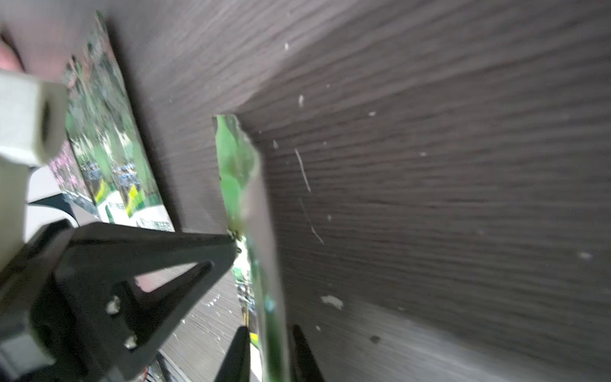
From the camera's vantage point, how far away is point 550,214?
0.211 ft

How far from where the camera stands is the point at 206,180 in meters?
0.148

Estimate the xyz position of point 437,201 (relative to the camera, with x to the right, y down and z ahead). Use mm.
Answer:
(36, 3, 77)

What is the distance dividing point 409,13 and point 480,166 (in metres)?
0.038

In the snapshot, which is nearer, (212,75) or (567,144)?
(567,144)

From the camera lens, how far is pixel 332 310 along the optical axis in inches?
4.71

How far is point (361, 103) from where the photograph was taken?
0.261ft

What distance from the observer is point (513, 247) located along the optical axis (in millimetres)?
71

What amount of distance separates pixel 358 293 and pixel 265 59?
0.299 ft

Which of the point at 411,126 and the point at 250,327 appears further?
the point at 250,327

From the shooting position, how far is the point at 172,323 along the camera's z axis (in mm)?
128

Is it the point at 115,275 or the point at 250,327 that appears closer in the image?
the point at 115,275

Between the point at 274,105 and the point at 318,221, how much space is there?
0.046 metres

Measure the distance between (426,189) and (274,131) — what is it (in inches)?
2.27

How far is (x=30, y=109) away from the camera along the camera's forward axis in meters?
0.075

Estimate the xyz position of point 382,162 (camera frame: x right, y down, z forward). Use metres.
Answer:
(0.023, -0.008, 0.082)

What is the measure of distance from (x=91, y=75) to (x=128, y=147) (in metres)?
0.072

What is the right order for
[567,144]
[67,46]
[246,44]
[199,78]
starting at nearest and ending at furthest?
[567,144], [246,44], [199,78], [67,46]

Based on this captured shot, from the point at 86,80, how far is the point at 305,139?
0.243 meters

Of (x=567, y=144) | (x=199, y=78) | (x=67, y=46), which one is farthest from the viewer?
(x=67, y=46)

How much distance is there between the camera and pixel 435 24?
6.4cm

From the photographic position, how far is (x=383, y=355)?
110mm

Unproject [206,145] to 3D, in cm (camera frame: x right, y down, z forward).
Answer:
(-5.5, -2.3, 13.6)
